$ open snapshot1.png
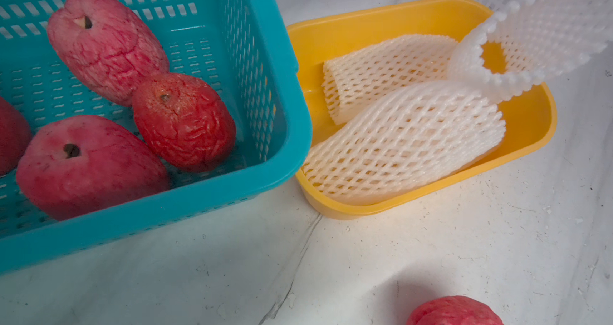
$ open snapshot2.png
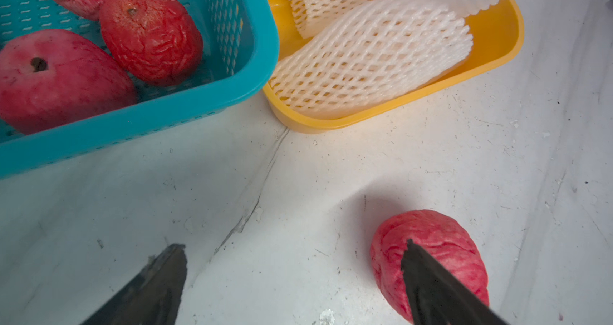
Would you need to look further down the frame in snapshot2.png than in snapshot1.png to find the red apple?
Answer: no
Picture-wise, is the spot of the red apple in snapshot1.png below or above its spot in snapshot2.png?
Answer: below
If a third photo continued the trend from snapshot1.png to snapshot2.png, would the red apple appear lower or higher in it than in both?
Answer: higher
